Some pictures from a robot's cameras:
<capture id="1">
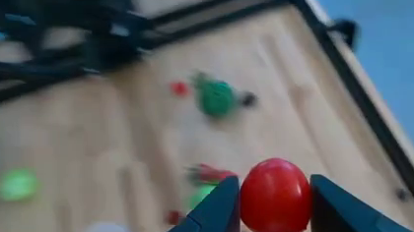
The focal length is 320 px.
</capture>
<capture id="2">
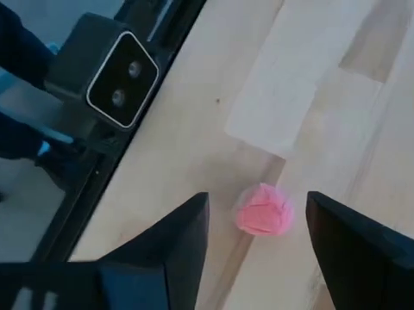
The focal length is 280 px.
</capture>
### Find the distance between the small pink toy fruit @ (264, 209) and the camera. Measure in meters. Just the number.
0.143

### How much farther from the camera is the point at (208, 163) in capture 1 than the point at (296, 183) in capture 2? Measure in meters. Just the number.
0.356

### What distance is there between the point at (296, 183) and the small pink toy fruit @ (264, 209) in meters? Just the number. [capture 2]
0.027

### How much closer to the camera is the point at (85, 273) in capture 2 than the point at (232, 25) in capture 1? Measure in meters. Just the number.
0.595

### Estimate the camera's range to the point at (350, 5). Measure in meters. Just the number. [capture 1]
1.578

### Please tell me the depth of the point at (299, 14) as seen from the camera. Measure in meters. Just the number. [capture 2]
0.180

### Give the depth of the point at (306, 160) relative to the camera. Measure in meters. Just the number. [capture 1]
0.473

